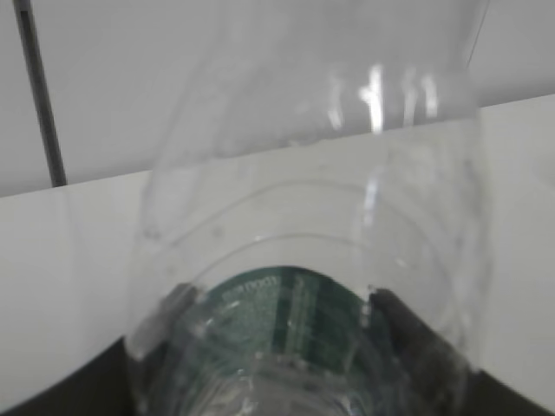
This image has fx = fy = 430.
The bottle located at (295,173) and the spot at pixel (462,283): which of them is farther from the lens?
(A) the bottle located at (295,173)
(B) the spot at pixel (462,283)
A

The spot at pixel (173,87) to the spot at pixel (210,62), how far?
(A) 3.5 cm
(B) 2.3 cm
A

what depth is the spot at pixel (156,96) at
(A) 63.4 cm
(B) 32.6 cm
B

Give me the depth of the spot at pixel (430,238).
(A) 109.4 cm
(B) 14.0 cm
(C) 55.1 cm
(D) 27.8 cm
D

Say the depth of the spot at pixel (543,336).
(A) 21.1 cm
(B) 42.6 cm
A

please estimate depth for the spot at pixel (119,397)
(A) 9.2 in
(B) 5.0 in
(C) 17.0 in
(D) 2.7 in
D

